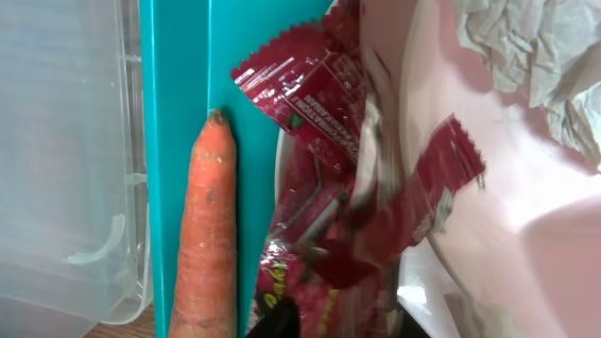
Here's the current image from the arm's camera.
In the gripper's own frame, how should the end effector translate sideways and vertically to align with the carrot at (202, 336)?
53 mm left / 37 mm down
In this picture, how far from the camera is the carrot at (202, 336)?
134 mm
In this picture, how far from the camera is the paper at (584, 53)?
68 mm
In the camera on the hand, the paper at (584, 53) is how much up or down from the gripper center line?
67 mm up
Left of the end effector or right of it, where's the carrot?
Left
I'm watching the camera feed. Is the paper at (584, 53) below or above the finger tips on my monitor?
Above
